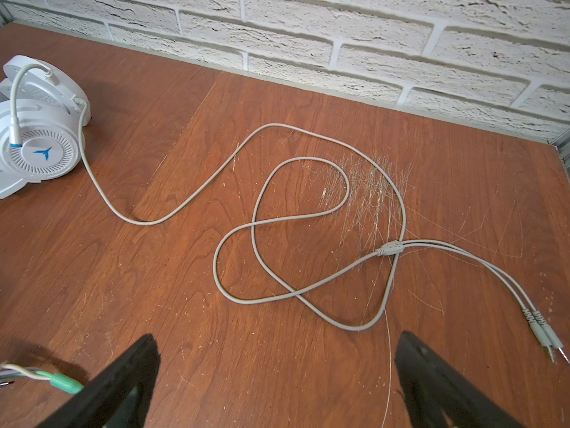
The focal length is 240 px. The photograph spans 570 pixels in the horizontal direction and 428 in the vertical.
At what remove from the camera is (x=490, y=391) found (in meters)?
0.247

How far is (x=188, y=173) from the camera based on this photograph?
345mm

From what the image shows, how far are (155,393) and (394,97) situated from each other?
1.788ft

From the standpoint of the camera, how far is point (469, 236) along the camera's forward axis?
1.064 ft

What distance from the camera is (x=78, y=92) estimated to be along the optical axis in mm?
309

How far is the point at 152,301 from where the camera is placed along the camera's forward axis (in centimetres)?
26.4

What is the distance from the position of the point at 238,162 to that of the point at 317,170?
120 millimetres

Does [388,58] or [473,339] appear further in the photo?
[388,58]

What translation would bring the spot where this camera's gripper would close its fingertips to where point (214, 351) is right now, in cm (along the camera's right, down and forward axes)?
(-6.8, 8.4, 15.1)

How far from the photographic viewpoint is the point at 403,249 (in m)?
0.308

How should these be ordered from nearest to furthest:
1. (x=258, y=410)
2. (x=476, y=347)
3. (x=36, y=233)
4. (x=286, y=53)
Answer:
(x=258, y=410) < (x=476, y=347) < (x=36, y=233) < (x=286, y=53)

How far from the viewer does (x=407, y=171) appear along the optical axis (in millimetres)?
368

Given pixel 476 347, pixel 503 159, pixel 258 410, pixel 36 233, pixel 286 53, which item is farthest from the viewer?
pixel 286 53

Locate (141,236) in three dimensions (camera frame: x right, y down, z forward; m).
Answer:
(-0.182, 0.027, 0.297)

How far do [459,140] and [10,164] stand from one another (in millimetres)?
628

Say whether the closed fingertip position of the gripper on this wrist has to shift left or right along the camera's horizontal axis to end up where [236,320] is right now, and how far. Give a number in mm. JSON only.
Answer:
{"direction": "left", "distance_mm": 49}

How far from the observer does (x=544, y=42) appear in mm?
346

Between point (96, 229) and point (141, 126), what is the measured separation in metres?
0.174

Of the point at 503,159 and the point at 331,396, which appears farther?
the point at 503,159

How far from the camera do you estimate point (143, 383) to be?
0.261ft

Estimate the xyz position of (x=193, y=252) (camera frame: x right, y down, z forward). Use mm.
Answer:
(-113, 44, 292)

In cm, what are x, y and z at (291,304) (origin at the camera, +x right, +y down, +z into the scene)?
(0.6, 9.5, 27.2)

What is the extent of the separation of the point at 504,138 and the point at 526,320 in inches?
10.94

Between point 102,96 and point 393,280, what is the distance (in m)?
0.540

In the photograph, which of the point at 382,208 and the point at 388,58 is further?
the point at 388,58

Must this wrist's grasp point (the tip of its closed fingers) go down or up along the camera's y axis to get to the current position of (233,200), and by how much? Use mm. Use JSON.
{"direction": "up", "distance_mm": 65}

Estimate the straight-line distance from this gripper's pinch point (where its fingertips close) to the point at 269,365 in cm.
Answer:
17.7
